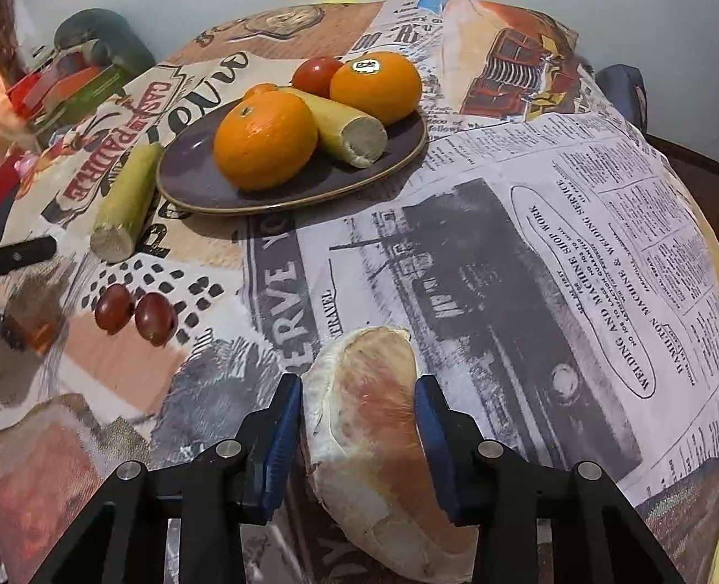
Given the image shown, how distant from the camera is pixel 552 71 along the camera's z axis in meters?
0.27

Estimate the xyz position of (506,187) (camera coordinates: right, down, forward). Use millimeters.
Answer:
(86, -61, 178)

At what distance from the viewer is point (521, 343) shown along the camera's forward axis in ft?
0.42

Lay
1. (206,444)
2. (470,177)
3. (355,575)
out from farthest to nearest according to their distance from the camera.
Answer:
1. (470,177)
2. (206,444)
3. (355,575)

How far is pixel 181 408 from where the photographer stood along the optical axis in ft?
0.41

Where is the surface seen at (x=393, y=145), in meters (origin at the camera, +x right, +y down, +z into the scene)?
(0.022, -0.096, 0.209)

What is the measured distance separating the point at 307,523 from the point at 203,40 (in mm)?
642

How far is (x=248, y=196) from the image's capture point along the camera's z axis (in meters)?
0.19

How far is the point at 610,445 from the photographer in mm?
97

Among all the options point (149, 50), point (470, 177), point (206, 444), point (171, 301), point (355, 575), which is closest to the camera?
point (355, 575)

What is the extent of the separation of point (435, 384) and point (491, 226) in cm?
9.8

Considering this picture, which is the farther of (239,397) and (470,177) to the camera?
(470,177)

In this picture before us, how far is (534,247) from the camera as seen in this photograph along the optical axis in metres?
0.15

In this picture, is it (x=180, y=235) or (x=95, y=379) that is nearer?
(x=95, y=379)

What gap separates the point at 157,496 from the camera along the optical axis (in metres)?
0.06

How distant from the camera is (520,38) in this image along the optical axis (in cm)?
30.0

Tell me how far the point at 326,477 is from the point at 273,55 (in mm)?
487

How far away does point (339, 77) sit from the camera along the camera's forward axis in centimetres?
20.3

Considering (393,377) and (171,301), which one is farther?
(171,301)

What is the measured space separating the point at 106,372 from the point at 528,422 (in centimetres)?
19.9

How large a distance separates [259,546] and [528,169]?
238 millimetres

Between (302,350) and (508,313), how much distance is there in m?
0.09

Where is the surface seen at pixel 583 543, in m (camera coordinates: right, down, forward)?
(0.045, 0.050, 0.043)
